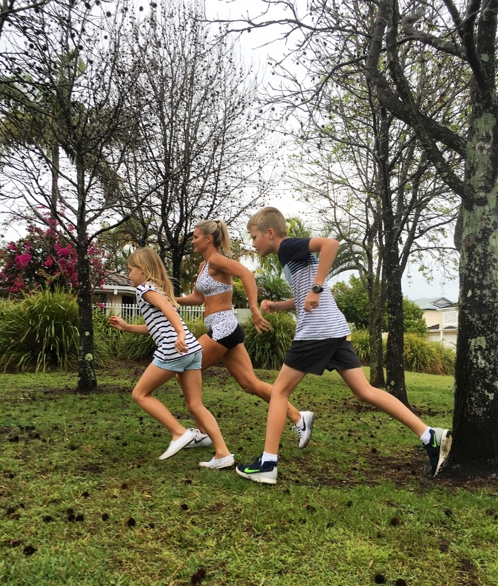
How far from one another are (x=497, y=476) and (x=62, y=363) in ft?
29.1

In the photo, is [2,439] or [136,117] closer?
[2,439]

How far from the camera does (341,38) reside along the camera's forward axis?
23.5ft

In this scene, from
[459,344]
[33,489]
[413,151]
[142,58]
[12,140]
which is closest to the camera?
[33,489]

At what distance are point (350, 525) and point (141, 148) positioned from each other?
8.25 m

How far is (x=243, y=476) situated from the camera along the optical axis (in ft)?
12.0

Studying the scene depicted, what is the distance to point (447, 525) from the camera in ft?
9.84

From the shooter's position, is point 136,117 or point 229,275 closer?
point 229,275

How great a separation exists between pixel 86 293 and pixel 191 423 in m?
2.87

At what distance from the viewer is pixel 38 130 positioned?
6.76 m

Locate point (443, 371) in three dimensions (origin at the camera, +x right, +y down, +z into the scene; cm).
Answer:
(686, 276, 1784)

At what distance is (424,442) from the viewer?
144 inches

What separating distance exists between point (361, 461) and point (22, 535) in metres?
2.85

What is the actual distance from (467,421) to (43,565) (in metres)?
3.07

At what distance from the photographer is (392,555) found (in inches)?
104

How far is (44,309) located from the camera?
1084 cm

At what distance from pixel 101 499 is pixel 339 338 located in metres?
1.93

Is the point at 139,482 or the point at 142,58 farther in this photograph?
the point at 142,58

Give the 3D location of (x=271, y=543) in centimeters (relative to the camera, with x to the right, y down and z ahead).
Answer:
(12, 134, 271)

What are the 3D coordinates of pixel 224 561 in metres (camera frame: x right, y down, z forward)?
(-0.12, 1.34, 2.52)

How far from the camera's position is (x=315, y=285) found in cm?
360

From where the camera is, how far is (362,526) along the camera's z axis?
116 inches

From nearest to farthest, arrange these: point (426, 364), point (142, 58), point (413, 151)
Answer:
point (413, 151) → point (142, 58) → point (426, 364)
